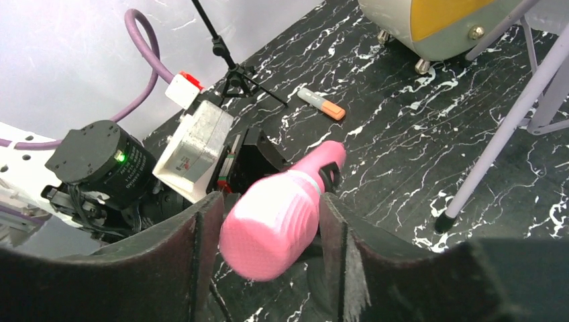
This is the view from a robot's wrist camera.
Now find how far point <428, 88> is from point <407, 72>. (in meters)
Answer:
0.056 m
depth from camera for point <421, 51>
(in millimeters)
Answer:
475 mm
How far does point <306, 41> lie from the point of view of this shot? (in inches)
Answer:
27.6 in
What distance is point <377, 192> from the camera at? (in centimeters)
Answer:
44.2 cm
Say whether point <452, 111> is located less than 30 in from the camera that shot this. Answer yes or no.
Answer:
yes
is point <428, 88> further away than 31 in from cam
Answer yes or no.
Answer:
no
